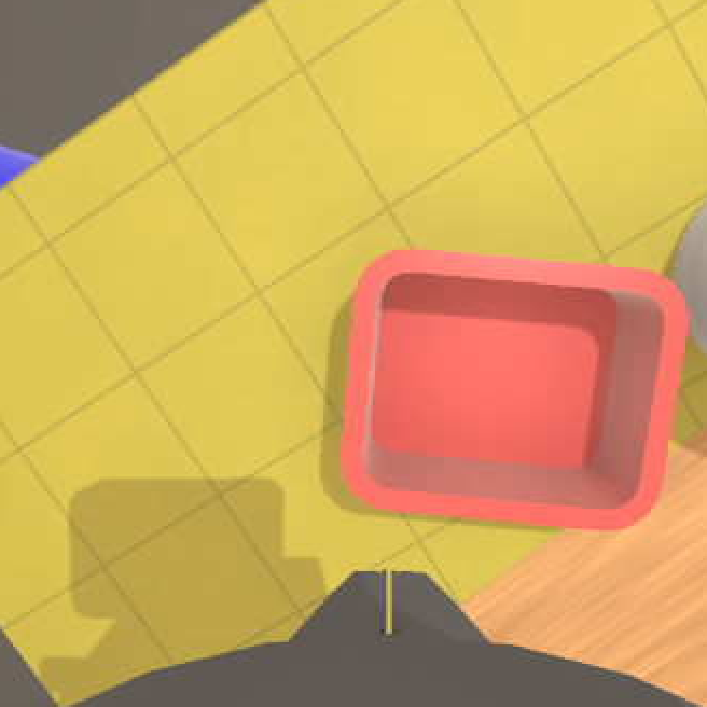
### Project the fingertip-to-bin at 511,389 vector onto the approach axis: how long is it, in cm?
15.9 cm.

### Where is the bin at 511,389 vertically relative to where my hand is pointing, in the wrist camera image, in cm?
Up: 1.4 cm.

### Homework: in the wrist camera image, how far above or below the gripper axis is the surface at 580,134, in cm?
Up: 10.6 cm.

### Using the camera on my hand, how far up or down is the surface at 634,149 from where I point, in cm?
Up: 10.1 cm.

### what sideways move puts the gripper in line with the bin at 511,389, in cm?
Right: 4.6 cm.

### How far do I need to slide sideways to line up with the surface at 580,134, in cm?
Right: 6.8 cm.

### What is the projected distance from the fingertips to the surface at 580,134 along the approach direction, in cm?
16.2 cm.

